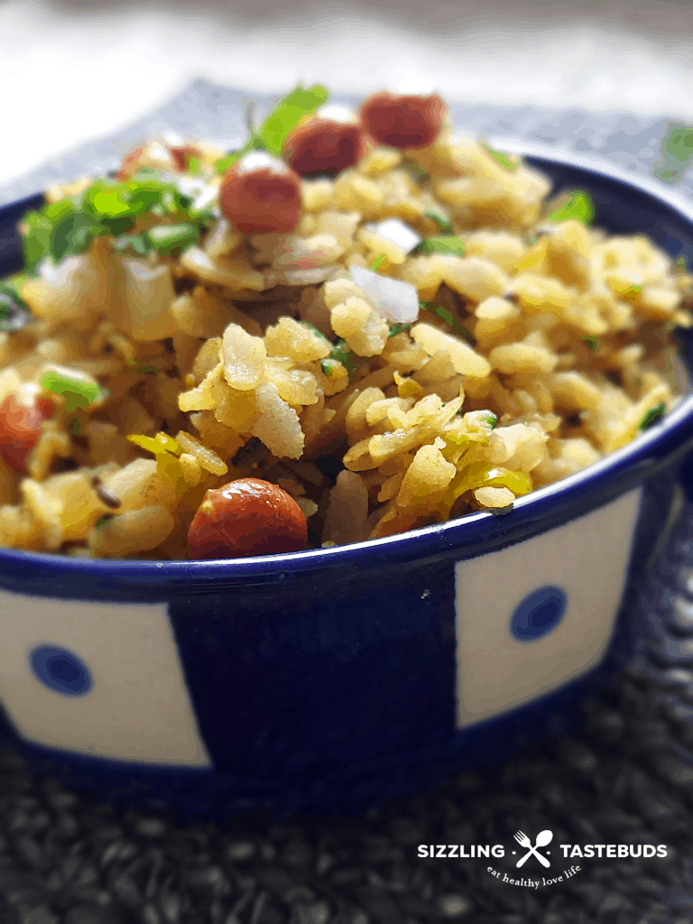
Operator: What distance is the green chili piece at (71, 390) from the camera at?
A: 18.2 centimetres
B: 32.0 centimetres
C: 5.9 centimetres
D: 10.4 centimetres
Robot: A
Operator: The spot at pixel (331, 374) and the spot at pixel (671, 324): which one is nearer to the camera?
A: the spot at pixel (331, 374)
B: the spot at pixel (671, 324)
Robot: A
Operator: From where this photo was taken, how far away is the green coriander garnish at (111, 220)?
A: 19.3 centimetres
B: 29.6 centimetres
Robot: A
Operator: How far would I have to move to get from the green coriander garnish at (111, 220) to the green chili piece at (71, 390) in a straight line?
A: 2.5 centimetres
B: 9.7 centimetres
C: 6.2 centimetres
D: 3.9 centimetres
Robot: A
Operator: Estimate the distance between the camera and the spot at pixel (96, 394).
A: 36.3 centimetres
B: 18.3 centimetres
Robot: B
Operator: What's the depth of the spot at pixel (290, 528) in this frame?
A: 51.9 centimetres
B: 16.0 centimetres
C: 8.9 centimetres
D: 28.8 centimetres
Robot: B
Operator: Estimate the real-world distance between the spot at pixel (671, 324) and the spot at pixel (290, 528).
A: 13.2 centimetres
B: 6.9 centimetres
Robot: B
